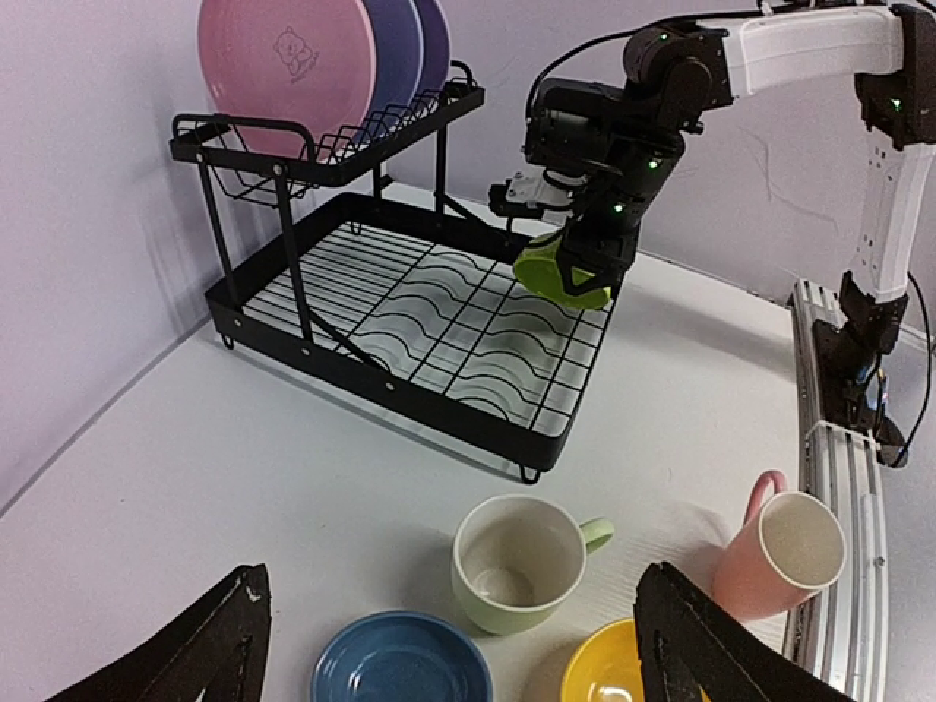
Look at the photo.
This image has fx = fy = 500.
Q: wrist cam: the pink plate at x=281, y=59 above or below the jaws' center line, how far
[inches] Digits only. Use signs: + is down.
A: -6.0
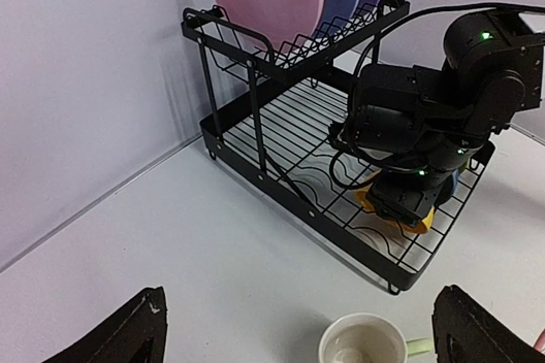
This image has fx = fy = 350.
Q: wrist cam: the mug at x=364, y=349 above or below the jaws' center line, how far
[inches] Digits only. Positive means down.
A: 11.1
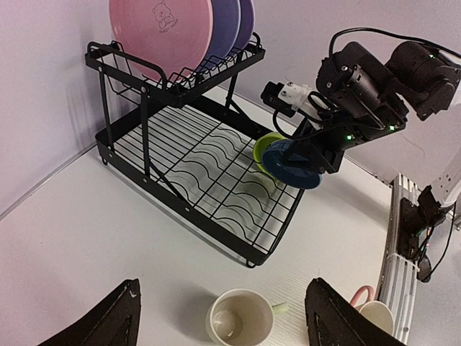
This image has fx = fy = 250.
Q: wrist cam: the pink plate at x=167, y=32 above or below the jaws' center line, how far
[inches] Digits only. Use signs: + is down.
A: -5.2
